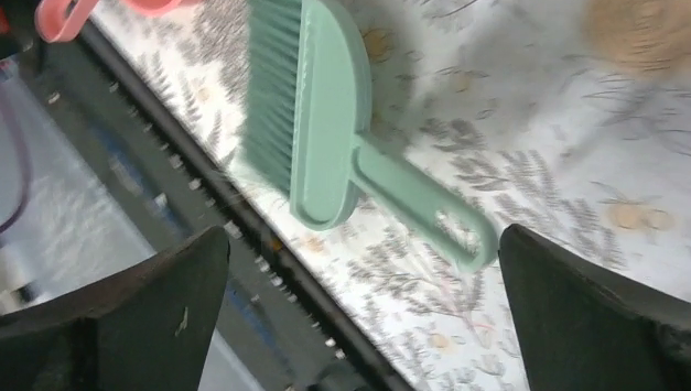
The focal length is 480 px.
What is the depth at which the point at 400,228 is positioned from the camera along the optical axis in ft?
0.859

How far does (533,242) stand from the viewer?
0.401 feet

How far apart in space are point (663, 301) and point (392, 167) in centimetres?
12.7

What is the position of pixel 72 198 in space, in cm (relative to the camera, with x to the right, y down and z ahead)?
(-29.8, 0.3, 53.0)

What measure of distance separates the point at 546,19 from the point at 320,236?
0.183 metres

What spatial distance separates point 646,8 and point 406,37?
9.8cm

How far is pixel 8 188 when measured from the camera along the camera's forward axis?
2.165 feet

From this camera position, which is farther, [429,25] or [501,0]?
[429,25]

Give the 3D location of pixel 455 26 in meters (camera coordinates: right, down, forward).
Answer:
(0.048, -0.074, 0.203)

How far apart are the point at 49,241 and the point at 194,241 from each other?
61.0 cm

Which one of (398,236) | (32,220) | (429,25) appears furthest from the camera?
(32,220)

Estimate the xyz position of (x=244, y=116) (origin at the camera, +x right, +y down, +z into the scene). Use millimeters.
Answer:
(-65, -51, 309)

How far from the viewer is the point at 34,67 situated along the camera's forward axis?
0.472 meters

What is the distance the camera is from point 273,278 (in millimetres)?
351

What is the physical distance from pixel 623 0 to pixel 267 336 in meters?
0.325

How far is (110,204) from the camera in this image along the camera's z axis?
0.470 meters

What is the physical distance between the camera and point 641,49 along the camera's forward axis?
163 mm

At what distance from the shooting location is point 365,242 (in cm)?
28.3

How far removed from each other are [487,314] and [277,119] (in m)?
0.158

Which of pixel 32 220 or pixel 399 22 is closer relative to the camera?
pixel 399 22

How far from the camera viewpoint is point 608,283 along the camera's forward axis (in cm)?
9.5

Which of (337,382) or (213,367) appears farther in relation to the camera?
(213,367)

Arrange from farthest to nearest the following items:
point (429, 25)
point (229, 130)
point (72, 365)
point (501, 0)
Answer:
1. point (229, 130)
2. point (429, 25)
3. point (501, 0)
4. point (72, 365)
